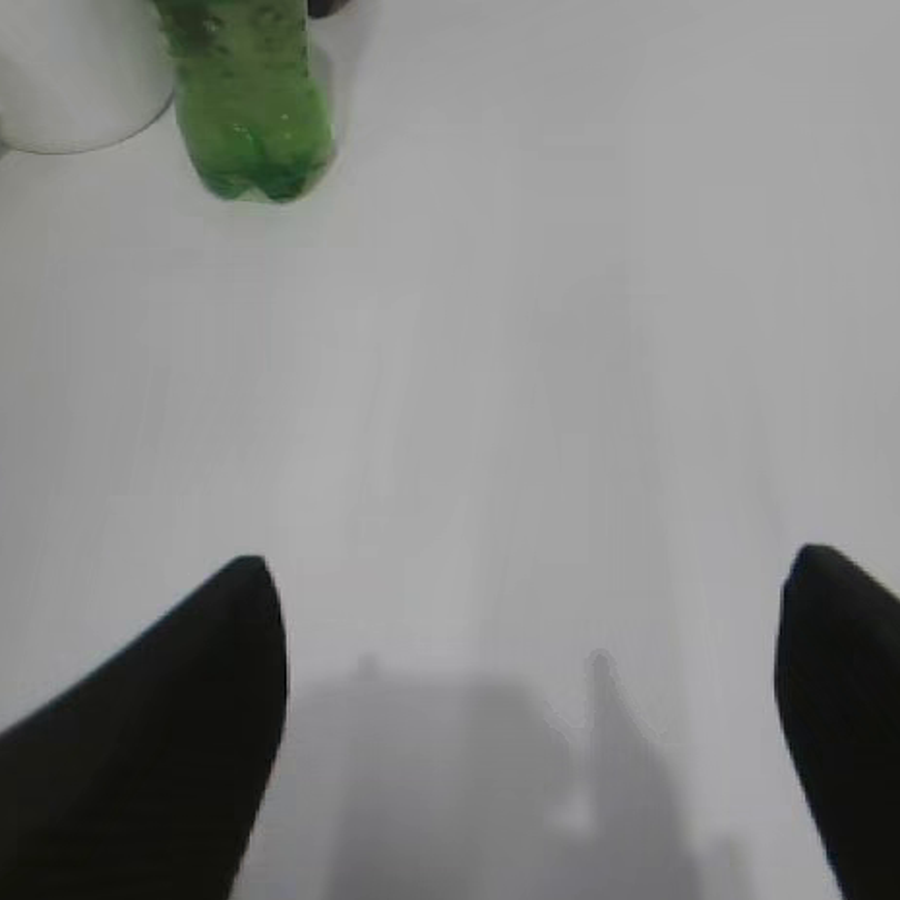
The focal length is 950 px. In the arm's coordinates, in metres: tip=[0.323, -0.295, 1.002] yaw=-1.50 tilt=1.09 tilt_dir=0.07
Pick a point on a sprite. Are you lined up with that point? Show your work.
Sprite: at (242, 97)
Where the gripper would land if it went straight down: (524, 878)
Offset right in the picture ≈ -0.093 m
Offset up in the picture ≈ 0.227 m
Picture right, in the arm's axes = (cos(yaw), sin(yaw)) = (cos(-1.50), sin(-1.50)) = (0.071, -0.997)
Picture up, in the arm's axes = (-sin(yaw), cos(yaw)) = (0.997, 0.071)
Move = offset right × picture right + offset up × picture up = -0.093 × (0.071, -0.997) + 0.227 × (0.997, 0.071) = (0.220, 0.109) m
Goal = tip + move = (0.323, -0.295) + (0.220, 0.109) = (0.543, -0.186) m
Length of the move = √(0.220² + 0.109²) = 0.246 m
Lined up (within 0.02 m)? 0.246 ≥ 0.02, so no
